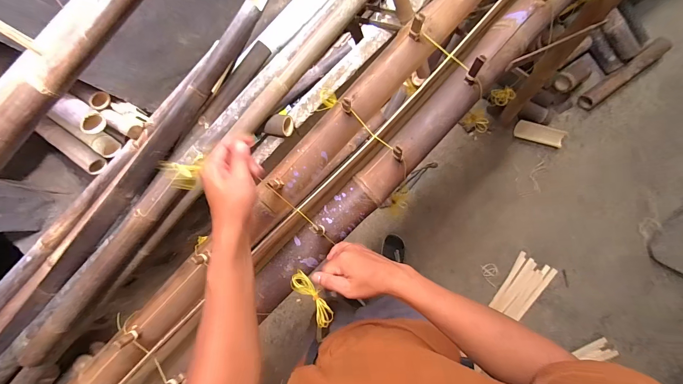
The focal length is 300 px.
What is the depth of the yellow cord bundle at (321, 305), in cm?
48.9
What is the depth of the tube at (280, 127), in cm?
112.4
